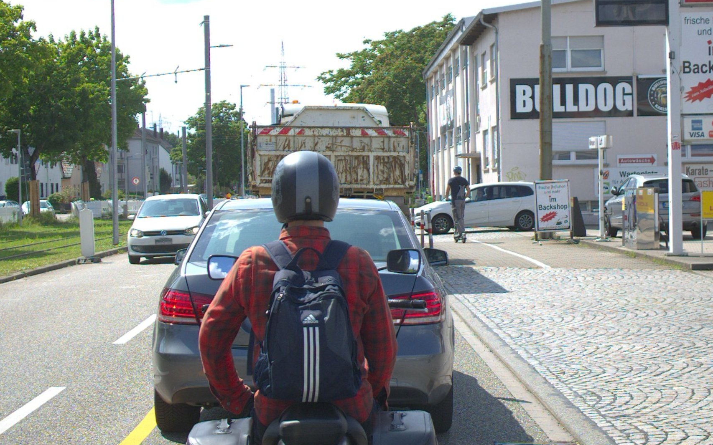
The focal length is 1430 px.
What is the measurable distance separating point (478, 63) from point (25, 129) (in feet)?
68.5

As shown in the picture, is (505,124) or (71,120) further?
(71,120)

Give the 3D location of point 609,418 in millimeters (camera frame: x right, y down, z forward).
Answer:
(1672, 1293, 9488)

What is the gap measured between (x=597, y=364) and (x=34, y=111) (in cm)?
6427

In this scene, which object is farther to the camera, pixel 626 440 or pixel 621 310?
pixel 621 310

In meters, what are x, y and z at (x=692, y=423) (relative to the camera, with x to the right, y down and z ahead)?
(2.14, 1.27, 9.10)

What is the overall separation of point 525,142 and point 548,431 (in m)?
40.9

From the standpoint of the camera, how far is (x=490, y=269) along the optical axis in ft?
82.9

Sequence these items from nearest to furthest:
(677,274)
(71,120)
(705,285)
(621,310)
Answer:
(621,310), (705,285), (677,274), (71,120)

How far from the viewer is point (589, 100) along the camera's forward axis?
49494mm

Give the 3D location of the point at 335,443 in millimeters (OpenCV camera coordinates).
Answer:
(-67, 704, 4581)

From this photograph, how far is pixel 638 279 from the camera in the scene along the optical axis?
71.0ft

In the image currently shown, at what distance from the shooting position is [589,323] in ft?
50.6

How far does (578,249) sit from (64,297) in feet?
46.4

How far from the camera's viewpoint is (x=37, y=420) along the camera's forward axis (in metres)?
9.60

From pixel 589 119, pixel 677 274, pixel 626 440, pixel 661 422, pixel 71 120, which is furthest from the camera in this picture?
pixel 71 120

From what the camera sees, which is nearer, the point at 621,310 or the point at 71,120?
the point at 621,310

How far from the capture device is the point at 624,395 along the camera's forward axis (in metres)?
10.3

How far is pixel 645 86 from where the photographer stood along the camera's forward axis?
4947 cm

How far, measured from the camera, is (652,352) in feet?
41.4

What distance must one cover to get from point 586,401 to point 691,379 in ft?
3.70

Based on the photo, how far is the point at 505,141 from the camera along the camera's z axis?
2072 inches

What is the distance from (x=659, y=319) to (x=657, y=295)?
10.3ft
